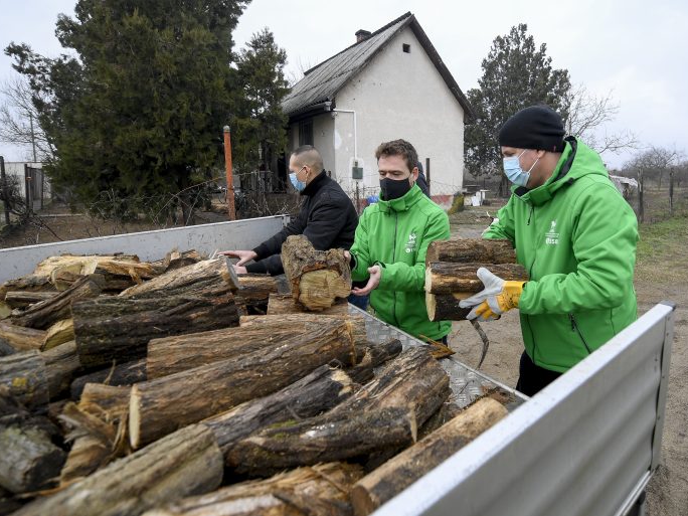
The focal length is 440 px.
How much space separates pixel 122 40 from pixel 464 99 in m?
13.4

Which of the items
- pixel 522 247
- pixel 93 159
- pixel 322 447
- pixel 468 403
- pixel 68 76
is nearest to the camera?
pixel 322 447

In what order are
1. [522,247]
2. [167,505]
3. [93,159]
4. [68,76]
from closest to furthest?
[167,505]
[522,247]
[93,159]
[68,76]

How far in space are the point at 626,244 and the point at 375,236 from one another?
1451mm

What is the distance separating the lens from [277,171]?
54.2ft

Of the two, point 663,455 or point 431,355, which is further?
point 663,455

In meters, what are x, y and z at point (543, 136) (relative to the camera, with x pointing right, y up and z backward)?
(0.91, 0.56, -2.03)

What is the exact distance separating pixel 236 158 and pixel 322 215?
8505 mm

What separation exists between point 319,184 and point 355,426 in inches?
95.7

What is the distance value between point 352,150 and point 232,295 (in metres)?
13.7

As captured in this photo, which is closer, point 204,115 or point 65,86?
point 204,115

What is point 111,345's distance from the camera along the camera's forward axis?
1.88 m

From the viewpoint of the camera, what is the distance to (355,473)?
4.57 feet

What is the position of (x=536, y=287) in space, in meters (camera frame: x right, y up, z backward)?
(0.84, -0.13, -1.93)

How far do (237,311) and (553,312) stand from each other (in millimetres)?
1543

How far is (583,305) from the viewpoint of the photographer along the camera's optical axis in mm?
1824

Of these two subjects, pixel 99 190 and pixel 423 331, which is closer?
pixel 423 331

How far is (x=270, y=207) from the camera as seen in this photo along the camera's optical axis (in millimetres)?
10544

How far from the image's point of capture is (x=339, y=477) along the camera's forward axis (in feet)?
4.37

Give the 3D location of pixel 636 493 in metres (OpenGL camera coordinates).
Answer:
(1.11, -0.90, -1.69)

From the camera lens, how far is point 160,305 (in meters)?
2.05

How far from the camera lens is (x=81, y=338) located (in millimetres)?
1817

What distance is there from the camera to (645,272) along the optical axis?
8013mm
